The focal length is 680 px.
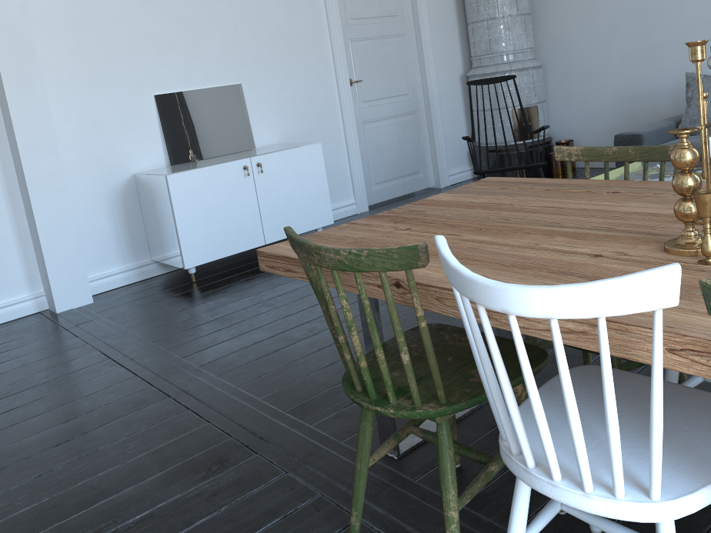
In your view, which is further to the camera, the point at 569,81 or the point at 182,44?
the point at 569,81

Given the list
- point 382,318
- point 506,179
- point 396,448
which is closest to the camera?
point 396,448

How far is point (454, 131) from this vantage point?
6536mm

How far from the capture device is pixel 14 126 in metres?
3.95

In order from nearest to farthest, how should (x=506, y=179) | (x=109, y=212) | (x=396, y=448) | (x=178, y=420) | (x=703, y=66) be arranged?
(x=396, y=448)
(x=506, y=179)
(x=178, y=420)
(x=109, y=212)
(x=703, y=66)

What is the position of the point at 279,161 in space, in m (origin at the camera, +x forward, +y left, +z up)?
(4.69, 0.53, 0.74)

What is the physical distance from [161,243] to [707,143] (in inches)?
146

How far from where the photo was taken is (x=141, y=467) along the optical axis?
2332 mm

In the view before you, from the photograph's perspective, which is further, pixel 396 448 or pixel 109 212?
pixel 109 212

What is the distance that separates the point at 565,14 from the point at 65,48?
4326mm

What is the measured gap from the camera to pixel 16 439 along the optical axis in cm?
268

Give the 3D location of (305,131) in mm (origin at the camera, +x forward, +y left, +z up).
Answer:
(5452, 412, 1103)

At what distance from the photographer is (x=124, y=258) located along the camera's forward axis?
4.68 meters

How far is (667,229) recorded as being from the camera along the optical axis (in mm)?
1522

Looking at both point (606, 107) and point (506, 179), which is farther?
point (606, 107)

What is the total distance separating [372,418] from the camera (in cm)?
172

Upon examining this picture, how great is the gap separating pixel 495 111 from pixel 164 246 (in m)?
3.34

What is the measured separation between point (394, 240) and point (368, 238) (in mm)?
89

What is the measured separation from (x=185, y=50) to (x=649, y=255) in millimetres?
4121

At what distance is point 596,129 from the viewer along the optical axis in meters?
6.18

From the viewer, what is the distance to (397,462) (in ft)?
6.94

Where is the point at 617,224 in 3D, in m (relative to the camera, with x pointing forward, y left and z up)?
(1.62, -0.63, 0.10)

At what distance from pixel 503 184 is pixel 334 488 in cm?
112
